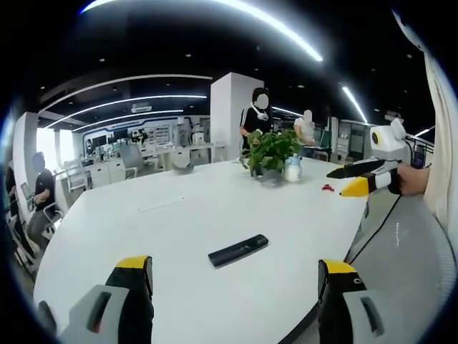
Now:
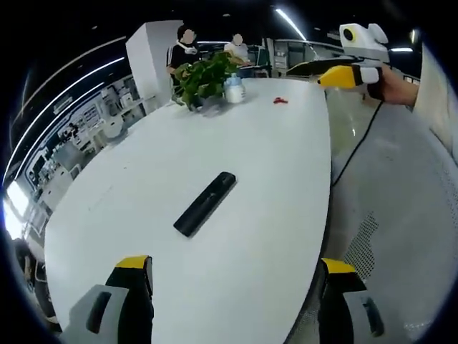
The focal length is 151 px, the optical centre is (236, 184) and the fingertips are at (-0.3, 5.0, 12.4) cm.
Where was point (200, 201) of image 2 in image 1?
[234, 248]
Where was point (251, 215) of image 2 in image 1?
[269, 271]
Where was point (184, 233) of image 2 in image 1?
[214, 263]
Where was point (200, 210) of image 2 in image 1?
[232, 253]
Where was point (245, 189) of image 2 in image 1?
[273, 251]
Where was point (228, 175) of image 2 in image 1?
[263, 238]
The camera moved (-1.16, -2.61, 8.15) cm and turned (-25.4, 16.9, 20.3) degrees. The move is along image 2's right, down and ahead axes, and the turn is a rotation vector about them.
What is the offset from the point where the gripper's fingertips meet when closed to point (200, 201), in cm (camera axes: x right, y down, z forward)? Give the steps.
In image 1: (234, 248)
Lens distortion: too large to triangulate
Estimated depth ≈ 27.0 cm
Right of the camera ≈ -6.6 cm
Down from the camera ≈ 3.1 cm
From the fingertips = (right, down, depth) − fingertips = (-6.6, 3.1, 27.0) − (-0.3, 5.0, 12.4) = (-6.3, -1.9, 14.6) cm
Between the fingers? no
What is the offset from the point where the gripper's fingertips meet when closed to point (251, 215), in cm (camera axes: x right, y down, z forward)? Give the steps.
In image 1: (269, 271)
Lens distortion: too large to triangulate
Estimated depth ≈ 25.2 cm
Right of the camera = (x − centre x) × depth / focal length = (251 − 236) × 25.2 / 151 = 2.5 cm
Down from the camera = (y − centre y) × depth / focal length = (215 − 184) × 25.2 / 151 = 5.2 cm
From the fingertips = (right, down, depth) − fingertips = (2.5, 5.2, 25.2) − (-0.3, 5.0, 12.4) = (2.8, 0.2, 12.8) cm
Between the fingers? no
